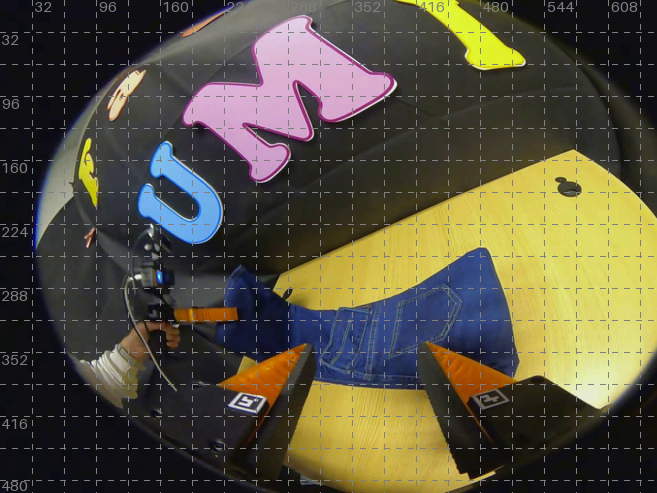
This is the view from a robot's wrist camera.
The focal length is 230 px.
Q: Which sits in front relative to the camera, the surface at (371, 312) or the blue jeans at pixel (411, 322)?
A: the blue jeans at pixel (411, 322)
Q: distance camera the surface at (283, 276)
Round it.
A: 79 centimeters
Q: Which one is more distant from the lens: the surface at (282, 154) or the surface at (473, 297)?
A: the surface at (282, 154)
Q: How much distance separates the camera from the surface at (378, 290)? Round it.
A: 43 centimeters
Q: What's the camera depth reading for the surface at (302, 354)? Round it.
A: 13 centimeters
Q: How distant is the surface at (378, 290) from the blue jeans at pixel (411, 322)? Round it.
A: 16 centimeters
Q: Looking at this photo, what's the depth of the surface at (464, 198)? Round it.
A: 41 centimeters
